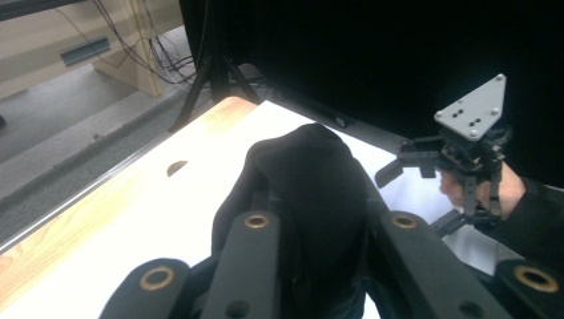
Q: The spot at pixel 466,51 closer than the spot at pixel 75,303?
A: Nope
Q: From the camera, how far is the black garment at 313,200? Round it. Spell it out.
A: Eight centimetres
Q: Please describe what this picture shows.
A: A gripper's dark fingers are around a piece of black cloth above a wooden table with a white covering, while a person's hand on the right holds another mechanical gripper in front of a black backdrop.
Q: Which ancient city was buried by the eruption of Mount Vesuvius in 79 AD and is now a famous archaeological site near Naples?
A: The city was Pompeii.
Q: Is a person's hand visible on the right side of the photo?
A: Yes, a person's hand can be seen on the right.
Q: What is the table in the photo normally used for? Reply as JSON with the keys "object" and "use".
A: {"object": "table", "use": "holding things on a flat, raised surface"}
